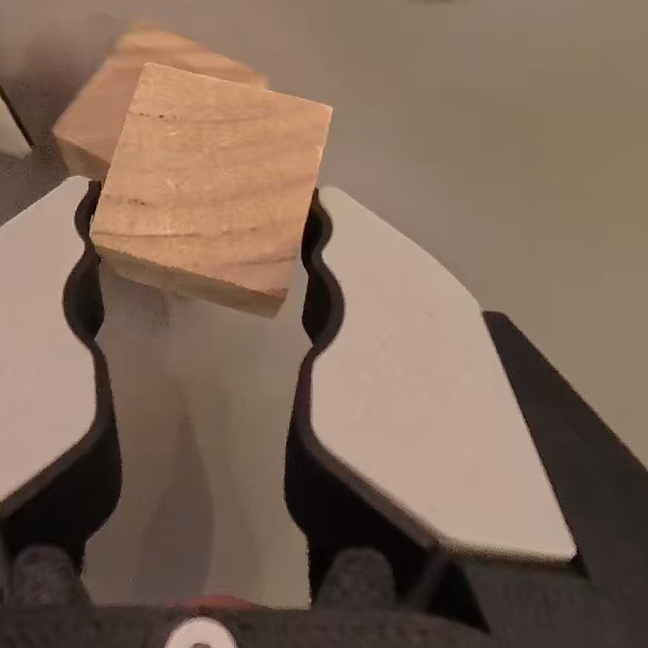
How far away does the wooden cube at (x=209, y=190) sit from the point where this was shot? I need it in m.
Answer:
Roughly 0.11 m.
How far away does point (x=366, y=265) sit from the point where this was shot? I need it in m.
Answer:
Roughly 0.10 m.
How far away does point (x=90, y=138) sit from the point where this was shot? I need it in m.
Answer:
Roughly 0.17 m.
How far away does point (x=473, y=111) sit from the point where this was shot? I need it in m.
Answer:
Roughly 0.25 m.
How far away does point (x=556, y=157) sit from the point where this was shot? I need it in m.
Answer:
Roughly 0.25 m.
